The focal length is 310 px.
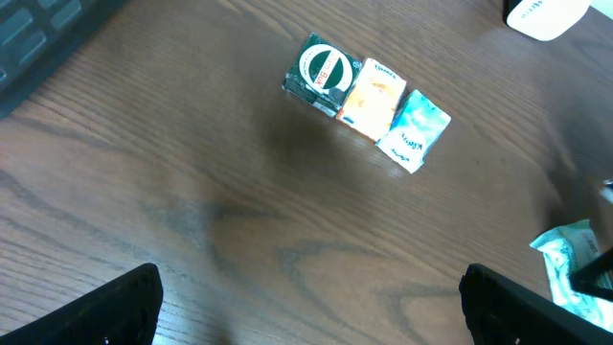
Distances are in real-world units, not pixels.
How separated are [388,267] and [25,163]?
12.49 inches

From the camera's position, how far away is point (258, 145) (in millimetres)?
292

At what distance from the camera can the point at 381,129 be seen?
31.2 centimetres

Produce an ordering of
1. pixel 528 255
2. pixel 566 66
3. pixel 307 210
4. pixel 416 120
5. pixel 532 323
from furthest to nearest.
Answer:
1. pixel 566 66
2. pixel 528 255
3. pixel 416 120
4. pixel 307 210
5. pixel 532 323

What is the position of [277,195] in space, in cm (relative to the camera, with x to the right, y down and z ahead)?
(-2.9, 2.1, 28.6)

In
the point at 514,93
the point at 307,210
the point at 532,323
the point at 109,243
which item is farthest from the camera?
the point at 514,93

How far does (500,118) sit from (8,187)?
50.3cm

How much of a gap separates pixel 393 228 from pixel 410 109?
0.121 m

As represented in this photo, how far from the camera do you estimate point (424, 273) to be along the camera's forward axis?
31.0 centimetres

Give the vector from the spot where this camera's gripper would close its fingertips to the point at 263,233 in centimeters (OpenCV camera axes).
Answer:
(-3.9, 1.9, 17.9)

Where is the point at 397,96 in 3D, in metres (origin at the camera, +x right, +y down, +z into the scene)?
(0.091, -0.078, 0.316)

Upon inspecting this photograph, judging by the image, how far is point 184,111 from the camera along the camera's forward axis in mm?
279

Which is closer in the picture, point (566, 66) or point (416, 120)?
point (416, 120)

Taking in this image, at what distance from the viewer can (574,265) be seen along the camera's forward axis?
351mm

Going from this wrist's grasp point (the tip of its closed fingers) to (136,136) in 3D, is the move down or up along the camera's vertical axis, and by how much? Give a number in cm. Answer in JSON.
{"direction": "up", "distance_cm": 6.5}

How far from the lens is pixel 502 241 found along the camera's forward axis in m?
0.347

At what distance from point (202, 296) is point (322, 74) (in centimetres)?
22.5

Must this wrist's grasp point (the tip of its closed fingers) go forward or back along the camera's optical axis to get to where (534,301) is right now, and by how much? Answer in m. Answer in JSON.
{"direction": "back", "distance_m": 0.026}

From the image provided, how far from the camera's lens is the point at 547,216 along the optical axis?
0.376 m

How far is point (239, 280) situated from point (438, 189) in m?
0.226

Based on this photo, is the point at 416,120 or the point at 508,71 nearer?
the point at 416,120

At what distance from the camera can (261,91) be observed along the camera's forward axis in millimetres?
306

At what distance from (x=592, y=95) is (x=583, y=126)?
0.065 metres

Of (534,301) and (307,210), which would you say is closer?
(534,301)

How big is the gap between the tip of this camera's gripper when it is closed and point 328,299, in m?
0.199

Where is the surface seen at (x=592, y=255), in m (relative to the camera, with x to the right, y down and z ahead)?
(0.332, 0.096, 0.361)

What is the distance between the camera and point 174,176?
26.4cm
